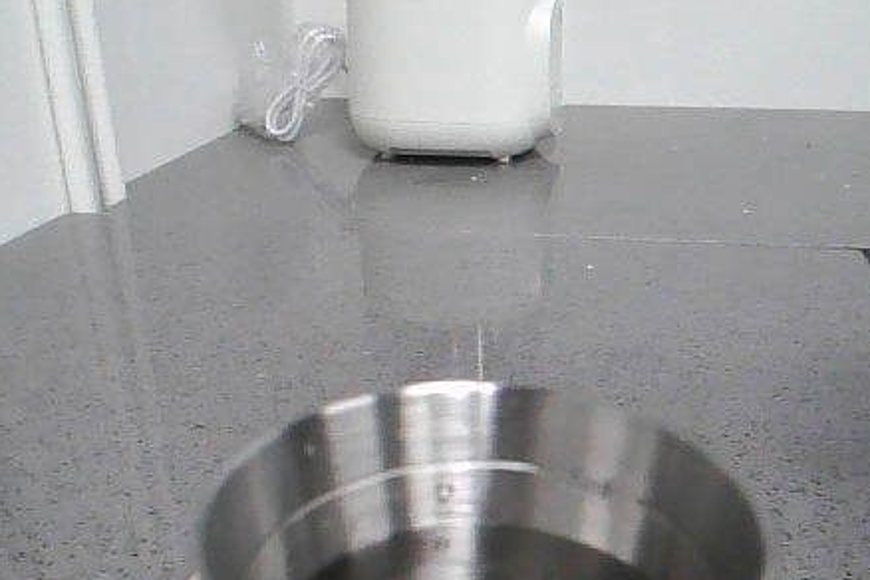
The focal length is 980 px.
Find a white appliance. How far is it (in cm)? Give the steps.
Position in the image: (455, 42)
Edge pixels: (348, 61), (561, 61)
Size in the image = 561 - 348 = 213 px
True size ≈ 20.8 cm
Distance from the camera = focal length · true size / size in the image = 980 · 20.8 / 213 = 95.7 cm
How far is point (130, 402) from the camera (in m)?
0.50
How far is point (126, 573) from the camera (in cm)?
36.7
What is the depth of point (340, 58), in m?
1.13
